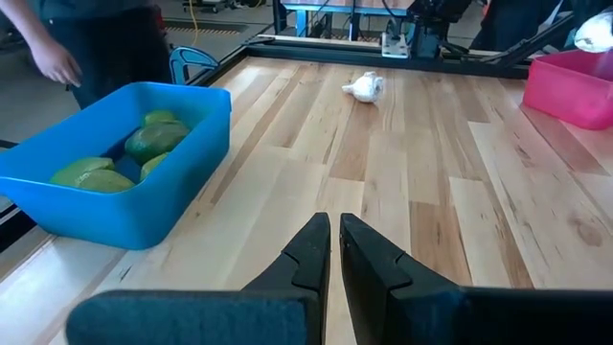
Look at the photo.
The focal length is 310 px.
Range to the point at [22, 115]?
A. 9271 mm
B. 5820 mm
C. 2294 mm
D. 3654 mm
C.
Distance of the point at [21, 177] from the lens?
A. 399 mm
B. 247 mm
B.
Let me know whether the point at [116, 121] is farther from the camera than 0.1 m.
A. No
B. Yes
B.
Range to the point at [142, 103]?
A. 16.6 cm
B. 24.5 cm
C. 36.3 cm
C.
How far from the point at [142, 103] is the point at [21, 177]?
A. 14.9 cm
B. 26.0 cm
A.
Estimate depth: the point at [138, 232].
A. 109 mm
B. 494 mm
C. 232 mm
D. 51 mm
C.
